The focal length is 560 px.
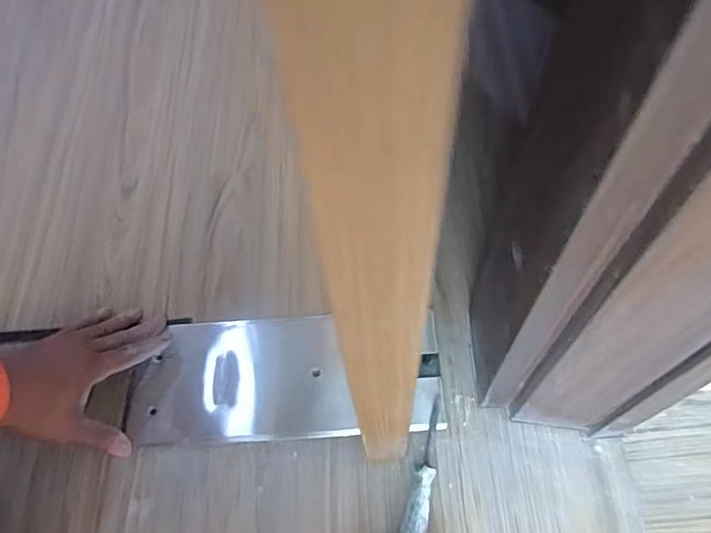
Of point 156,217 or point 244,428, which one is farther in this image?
point 156,217

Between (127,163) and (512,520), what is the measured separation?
600 millimetres

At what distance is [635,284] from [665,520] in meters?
0.332

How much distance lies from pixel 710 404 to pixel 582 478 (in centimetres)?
14.6

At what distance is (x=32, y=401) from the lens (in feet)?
1.684

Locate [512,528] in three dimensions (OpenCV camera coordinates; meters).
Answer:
(0.139, 0.232, 0.498)

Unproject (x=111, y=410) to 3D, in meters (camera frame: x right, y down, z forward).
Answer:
(-0.242, 0.143, 0.557)

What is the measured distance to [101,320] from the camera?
0.594 meters

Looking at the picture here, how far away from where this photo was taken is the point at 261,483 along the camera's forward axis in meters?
0.535

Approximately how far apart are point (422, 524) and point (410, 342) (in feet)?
0.980

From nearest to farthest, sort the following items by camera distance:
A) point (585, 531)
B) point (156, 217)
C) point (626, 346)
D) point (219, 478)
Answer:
point (626, 346) < point (585, 531) < point (219, 478) < point (156, 217)

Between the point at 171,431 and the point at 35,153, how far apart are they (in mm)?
446

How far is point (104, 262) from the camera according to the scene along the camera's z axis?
676 mm

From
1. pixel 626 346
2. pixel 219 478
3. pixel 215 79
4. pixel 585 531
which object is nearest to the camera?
pixel 626 346

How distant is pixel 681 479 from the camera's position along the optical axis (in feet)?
1.677

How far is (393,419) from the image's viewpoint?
0.366m

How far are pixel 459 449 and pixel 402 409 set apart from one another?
8.87 inches

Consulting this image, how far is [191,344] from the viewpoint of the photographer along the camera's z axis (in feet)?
1.976

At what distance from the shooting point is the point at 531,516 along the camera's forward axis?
1.647 feet

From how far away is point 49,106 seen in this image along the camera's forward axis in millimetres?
778

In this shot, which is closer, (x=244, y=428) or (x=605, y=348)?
(x=605, y=348)

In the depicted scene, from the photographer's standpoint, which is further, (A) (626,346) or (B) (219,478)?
(B) (219,478)

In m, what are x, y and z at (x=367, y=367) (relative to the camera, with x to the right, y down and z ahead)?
(0.006, 0.049, 0.274)
